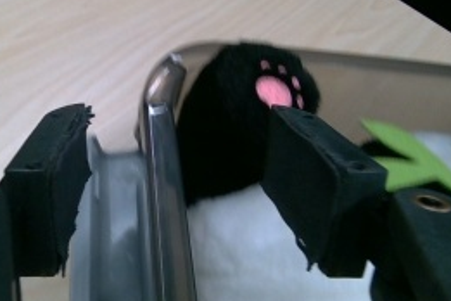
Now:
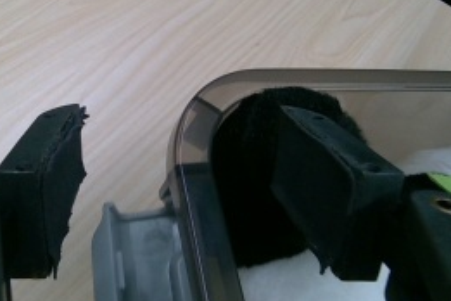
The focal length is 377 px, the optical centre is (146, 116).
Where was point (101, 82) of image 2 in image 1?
[106, 73]
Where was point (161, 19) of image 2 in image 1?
[165, 24]
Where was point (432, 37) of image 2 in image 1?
[423, 54]
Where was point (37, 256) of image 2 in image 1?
on the gripper
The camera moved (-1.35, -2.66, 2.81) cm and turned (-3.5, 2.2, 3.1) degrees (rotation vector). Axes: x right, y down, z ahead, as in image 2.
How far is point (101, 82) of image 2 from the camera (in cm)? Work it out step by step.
In image 1: (106, 73)
Lens distortion: small
Corrected for the turn = (106, 73) rotated by (3.5, -2.2, -3.1) degrees = (88, 52)
Shift in y = 52 − 82 = -30 px
Pixels from centre = 52 − 116 = -64 px
Depth = (focal length × move down − pixels from centre × move ahead) / shift = (377 × (-2.66) − (-64) × 2.81) / (-30) = (-1002.82 − (-179.84)) / (-30) = -822.98 / (-30) = 27.4 cm
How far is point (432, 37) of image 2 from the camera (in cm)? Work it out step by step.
In image 1: (423, 54)
Lens distortion: small
Corrected for the turn = (423, 54) rotated by (3.5, -2.2, -3.1) degrees = (400, 18)
Shift in x = 400 − 432 = -32 px
Pixels from centre = 400 − 146 = 254 px
Depth = (focal length × move right − pixels from centre × move ahead) / shift = (377 × (-1.35) − 254 × 2.81) / (-32) = (-508.95 − 713.74) / (-32) = -1222.69 / (-32) = 38.2 cm
